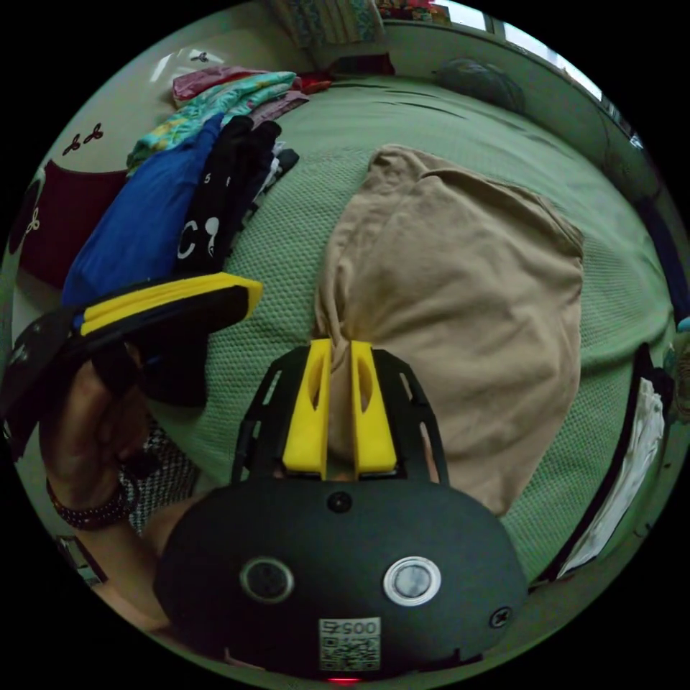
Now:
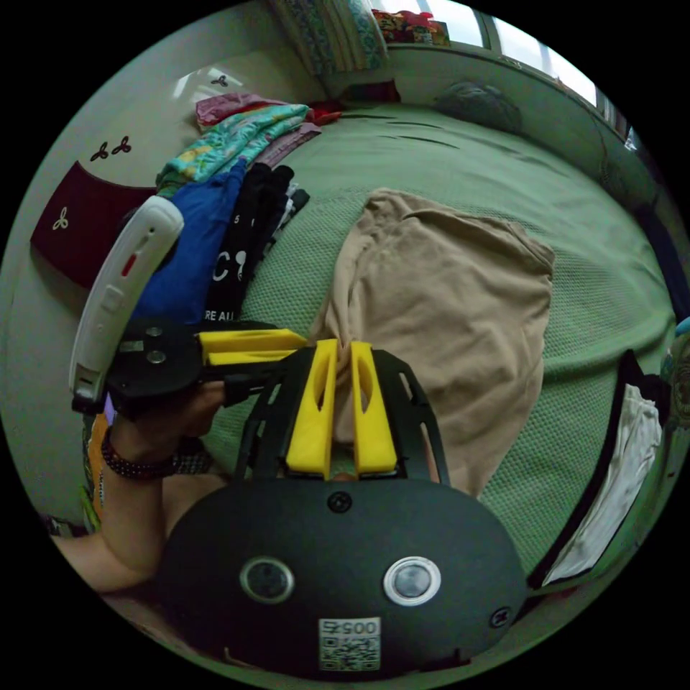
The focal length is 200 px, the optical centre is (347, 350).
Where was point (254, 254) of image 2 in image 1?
[230, 224]
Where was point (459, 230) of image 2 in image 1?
[488, 196]
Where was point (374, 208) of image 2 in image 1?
[384, 163]
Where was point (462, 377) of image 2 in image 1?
[506, 375]
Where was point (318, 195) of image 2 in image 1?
[310, 155]
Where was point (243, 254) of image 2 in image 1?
[215, 221]
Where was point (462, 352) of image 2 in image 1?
[504, 344]
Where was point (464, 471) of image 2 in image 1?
[498, 480]
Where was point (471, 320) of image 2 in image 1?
[512, 304]
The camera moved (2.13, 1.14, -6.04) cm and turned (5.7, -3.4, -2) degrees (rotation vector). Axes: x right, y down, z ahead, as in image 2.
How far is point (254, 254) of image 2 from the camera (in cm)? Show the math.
In image 1: (230, 224)
Lens distortion: too large to triangulate
Depth by eye ≈ 26.3 cm
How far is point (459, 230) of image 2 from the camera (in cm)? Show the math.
In image 1: (488, 196)
Lens distortion: too large to triangulate
Depth by eye ≈ 21.7 cm
